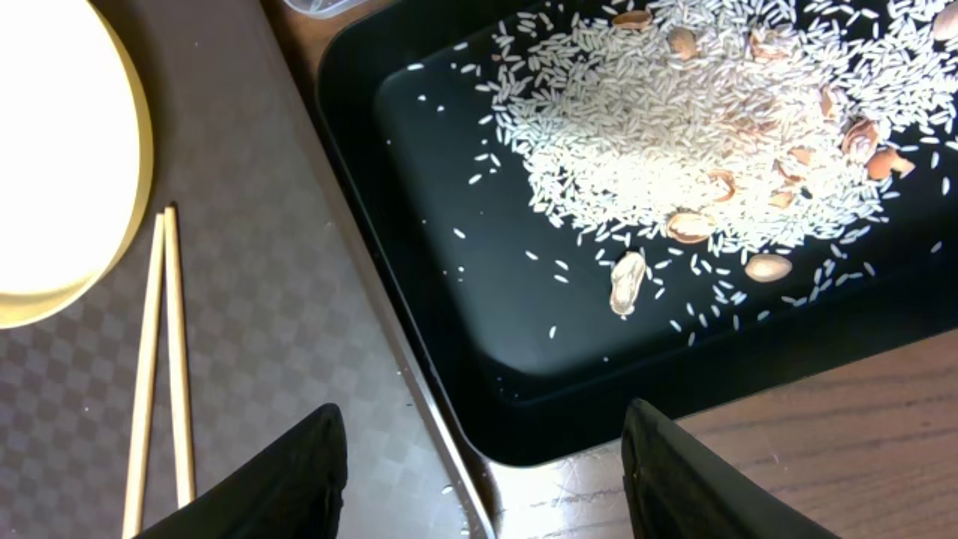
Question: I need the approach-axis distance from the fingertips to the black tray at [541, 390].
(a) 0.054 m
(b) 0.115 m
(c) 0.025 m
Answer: (b) 0.115 m

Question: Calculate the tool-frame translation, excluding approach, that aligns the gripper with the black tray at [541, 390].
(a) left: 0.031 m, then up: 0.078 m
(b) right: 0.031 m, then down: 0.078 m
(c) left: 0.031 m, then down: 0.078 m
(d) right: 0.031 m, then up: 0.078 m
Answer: (b) right: 0.031 m, then down: 0.078 m

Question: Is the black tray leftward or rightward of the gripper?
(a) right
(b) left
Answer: (a) right

